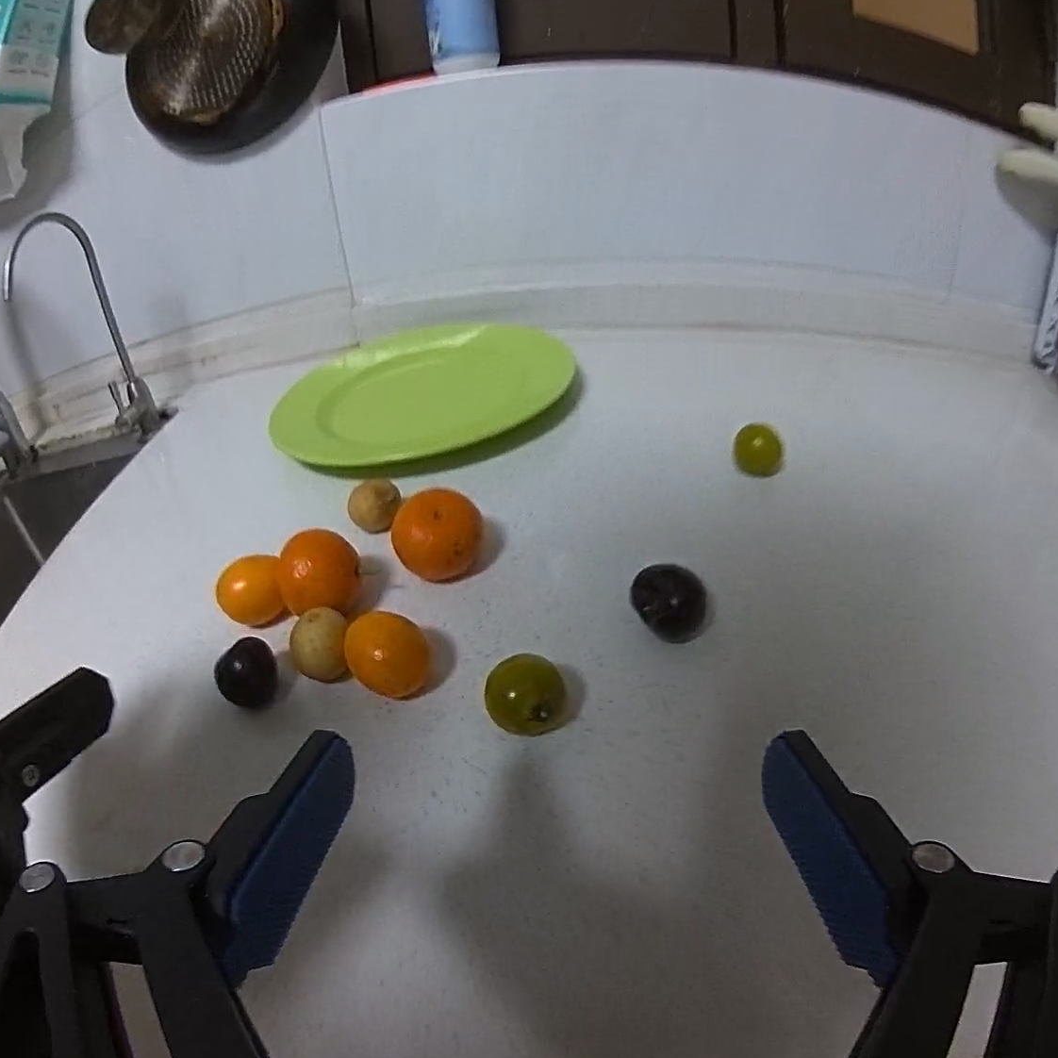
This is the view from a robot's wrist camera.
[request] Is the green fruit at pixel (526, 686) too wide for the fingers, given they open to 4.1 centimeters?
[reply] Nope.
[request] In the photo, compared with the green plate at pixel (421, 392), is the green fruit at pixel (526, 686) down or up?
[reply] down
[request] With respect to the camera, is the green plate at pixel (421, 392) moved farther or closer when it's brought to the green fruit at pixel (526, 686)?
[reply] closer
